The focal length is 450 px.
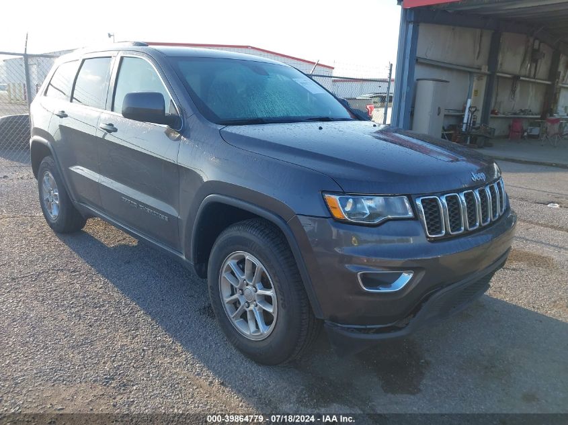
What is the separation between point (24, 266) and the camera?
4.07 meters

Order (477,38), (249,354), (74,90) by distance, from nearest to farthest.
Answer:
1. (249,354)
2. (74,90)
3. (477,38)

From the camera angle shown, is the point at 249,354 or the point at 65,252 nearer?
the point at 249,354

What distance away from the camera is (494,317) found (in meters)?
3.36

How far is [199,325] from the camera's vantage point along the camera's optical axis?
3182 mm

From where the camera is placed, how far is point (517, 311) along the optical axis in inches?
136

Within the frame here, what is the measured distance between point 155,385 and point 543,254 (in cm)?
401

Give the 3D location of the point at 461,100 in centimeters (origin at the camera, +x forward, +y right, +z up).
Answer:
(1697, 666, 421)

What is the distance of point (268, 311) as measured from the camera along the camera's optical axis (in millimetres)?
2604

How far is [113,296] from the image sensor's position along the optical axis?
11.7ft

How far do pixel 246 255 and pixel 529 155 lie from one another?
12.9 metres

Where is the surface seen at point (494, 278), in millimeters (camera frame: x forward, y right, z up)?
(4004, 1862, -589)

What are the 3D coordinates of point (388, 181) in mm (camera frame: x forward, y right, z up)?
(2268, 526, 155)

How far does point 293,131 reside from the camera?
287 cm

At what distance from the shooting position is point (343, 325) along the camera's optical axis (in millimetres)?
2285

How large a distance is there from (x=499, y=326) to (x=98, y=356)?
2716mm

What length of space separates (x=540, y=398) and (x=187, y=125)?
2.64 metres

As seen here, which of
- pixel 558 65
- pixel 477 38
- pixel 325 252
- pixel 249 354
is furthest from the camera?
pixel 558 65

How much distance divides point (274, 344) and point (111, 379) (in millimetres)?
948

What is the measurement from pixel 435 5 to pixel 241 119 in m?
12.2

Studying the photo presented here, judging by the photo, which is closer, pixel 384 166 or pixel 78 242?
pixel 384 166

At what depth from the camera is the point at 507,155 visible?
12.9 metres

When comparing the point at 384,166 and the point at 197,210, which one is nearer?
the point at 384,166
